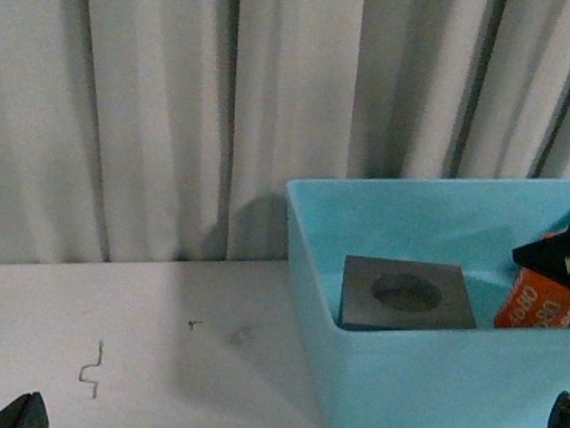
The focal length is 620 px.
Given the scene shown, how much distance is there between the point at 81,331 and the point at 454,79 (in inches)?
15.73

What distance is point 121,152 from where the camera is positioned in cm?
55.1

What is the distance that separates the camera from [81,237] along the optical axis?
1.984 ft

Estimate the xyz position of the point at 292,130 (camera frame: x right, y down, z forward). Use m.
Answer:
(0.006, -0.073, 0.562)

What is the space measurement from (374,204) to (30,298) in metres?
0.335

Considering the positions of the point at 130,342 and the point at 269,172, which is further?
the point at 269,172

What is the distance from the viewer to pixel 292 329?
1.762 feet

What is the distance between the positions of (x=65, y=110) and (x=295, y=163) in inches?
8.31

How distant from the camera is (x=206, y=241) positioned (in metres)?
0.626

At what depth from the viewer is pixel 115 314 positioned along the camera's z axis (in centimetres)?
54.1

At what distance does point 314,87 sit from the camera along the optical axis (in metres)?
0.546

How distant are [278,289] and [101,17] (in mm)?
286

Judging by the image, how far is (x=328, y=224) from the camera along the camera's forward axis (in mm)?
599

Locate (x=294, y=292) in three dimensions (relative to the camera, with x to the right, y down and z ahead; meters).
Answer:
(0.008, 0.072, 0.564)

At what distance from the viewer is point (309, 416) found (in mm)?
447

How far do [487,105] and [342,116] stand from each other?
13.9 cm

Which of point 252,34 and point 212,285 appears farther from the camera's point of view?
point 212,285

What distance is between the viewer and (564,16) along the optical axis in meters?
0.552

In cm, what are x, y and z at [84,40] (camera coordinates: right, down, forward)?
(-16.6, -14.2, 50.9)

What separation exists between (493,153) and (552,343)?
0.265 metres
